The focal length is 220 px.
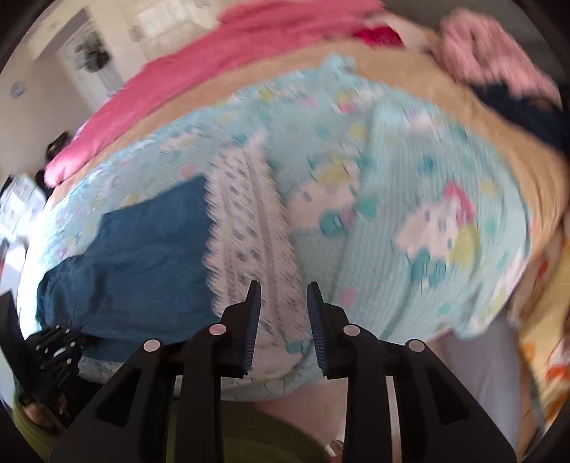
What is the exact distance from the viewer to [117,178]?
0.38 m

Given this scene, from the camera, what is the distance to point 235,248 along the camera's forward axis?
0.624ft

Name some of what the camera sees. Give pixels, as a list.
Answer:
- lace hem (249, 228)

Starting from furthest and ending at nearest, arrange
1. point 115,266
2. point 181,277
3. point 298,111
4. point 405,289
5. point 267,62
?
1. point 267,62
2. point 298,111
3. point 115,266
4. point 181,277
5. point 405,289

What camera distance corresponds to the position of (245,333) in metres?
0.08

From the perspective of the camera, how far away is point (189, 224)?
0.22m

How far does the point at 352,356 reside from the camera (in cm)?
6.5

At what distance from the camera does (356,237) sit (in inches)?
6.63

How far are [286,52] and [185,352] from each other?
0.91m

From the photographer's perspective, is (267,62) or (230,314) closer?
(230,314)

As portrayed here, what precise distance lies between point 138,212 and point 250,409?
426mm

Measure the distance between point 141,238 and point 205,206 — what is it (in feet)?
0.33

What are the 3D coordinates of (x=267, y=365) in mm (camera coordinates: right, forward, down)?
(-12, 157, 108)

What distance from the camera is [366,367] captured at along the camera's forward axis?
56mm

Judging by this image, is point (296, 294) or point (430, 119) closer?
point (296, 294)

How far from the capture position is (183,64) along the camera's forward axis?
570 millimetres

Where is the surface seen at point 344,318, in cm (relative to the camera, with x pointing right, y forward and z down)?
(2.6, 8.5, 3.5)
